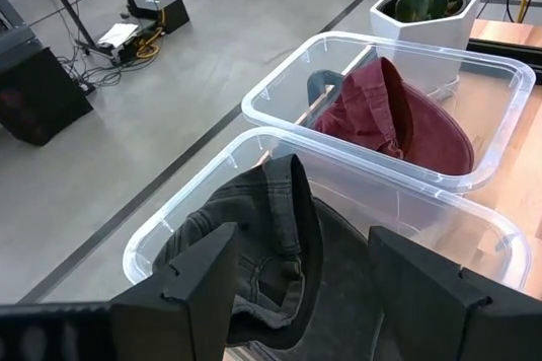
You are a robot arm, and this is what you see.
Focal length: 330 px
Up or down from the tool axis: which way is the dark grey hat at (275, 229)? Down.
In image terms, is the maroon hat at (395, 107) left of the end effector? No.
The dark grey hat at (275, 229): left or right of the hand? Left.
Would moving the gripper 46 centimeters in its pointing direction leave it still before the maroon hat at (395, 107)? No.
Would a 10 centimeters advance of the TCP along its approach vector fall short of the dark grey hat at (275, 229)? Yes.
